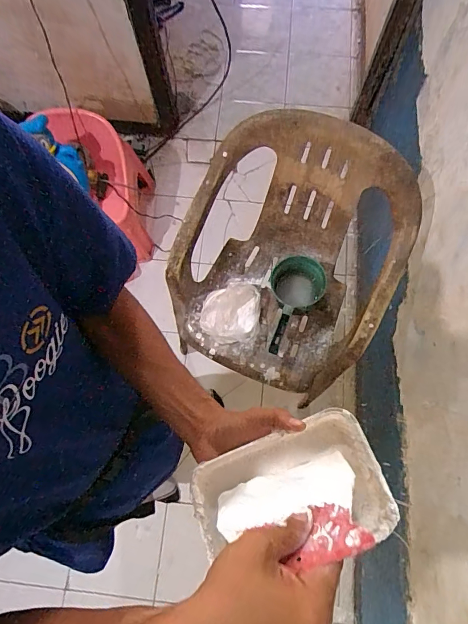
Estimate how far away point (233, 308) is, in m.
1.032
